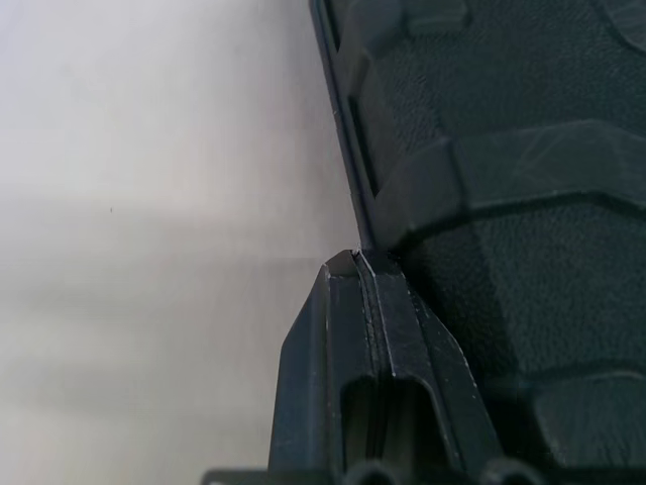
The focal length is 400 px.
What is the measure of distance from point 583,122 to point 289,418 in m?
0.078

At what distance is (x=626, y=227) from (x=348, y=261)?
0.168 ft

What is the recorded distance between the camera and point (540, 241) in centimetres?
7.1

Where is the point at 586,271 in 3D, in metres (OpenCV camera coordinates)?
(0.047, 0.005, 0.070)

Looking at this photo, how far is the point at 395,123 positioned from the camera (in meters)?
0.086

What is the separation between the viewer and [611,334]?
0.066 meters

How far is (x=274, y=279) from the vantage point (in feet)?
0.376

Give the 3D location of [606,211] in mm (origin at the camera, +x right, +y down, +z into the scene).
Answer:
(52, -6, 73)

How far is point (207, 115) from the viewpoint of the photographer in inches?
5.15

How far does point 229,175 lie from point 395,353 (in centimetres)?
8.4

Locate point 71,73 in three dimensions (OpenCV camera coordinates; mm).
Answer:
(-86, -57, 134)

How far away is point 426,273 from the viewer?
7.7cm

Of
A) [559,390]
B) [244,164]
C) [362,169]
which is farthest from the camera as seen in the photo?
[244,164]

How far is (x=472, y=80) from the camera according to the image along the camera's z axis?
8.6cm

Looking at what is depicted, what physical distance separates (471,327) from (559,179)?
0.032 meters

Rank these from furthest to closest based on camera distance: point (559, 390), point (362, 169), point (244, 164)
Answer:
point (244, 164) → point (362, 169) → point (559, 390)

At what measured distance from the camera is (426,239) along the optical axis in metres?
0.077

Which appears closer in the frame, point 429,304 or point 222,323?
point 429,304

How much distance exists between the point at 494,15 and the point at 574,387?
0.082 m

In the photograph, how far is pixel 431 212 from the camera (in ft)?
0.246

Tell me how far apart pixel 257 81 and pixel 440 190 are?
0.282ft

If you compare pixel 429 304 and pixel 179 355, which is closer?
pixel 429 304
